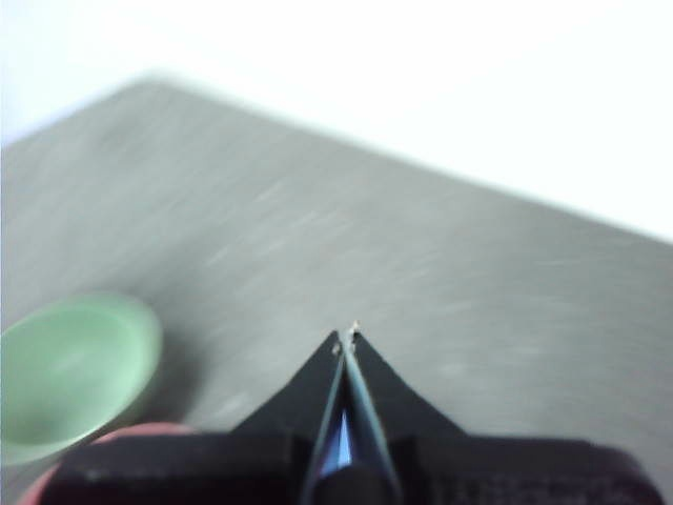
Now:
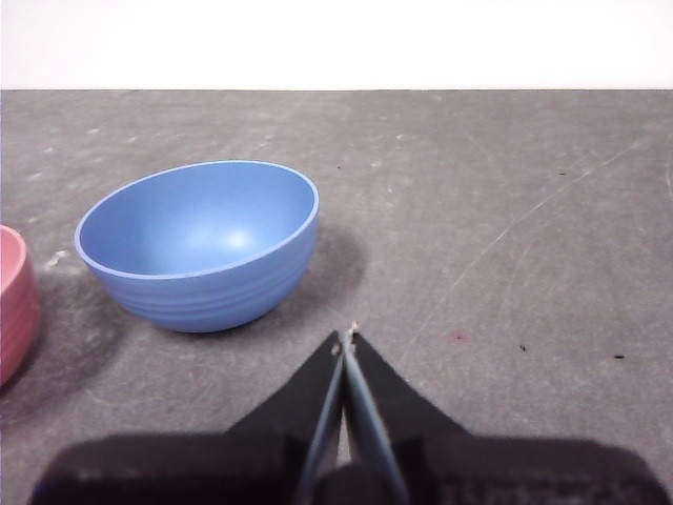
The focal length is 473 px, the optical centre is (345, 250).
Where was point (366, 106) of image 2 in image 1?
[541, 224]
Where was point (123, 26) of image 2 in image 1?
[317, 64]
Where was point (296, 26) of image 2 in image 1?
[491, 113]
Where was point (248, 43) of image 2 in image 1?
[436, 113]
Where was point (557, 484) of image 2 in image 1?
on the gripper
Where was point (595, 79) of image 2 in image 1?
out of view
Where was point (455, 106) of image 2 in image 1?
[641, 257]
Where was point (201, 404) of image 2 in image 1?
out of view
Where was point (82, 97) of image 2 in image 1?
[264, 119]
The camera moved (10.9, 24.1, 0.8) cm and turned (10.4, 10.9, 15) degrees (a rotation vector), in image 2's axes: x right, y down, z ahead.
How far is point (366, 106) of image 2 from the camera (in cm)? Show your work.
Match in image 1: (541, 224)
Lens distortion: small
Corrected for the turn = (541, 224) rotated by (-10.4, -10.9, -15) degrees = (441, 273)
Parallax in y = 273 − 106 = 167 px
Pixels from centre = 273 − 250 = 23 px
Depth = (focal length × move down − pixels from centre × move ahead) / parallax = (473 × 24.1 − 23 × 0.8) / 167 = (11399.3 − 18.4) / 167 = 11380.9 / 167 = 68.1 cm
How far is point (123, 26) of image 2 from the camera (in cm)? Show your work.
Match in image 1: (317, 64)
Lens distortion: small
Corrected for the turn = (317, 64) rotated by (-10.4, -10.9, -15) degrees = (193, 177)
Parallax in y = 177 − 26 = 151 px
Pixels from centre = 177 − 250 = -73 px
Depth = (focal length × move down − pixels from centre × move ahead) / parallax = (473 × 24.1 − (-73) × 0.8) / 151 = (11399.3 − (-58.4)) / 151 = 11457.7 / 151 = 75.9 cm
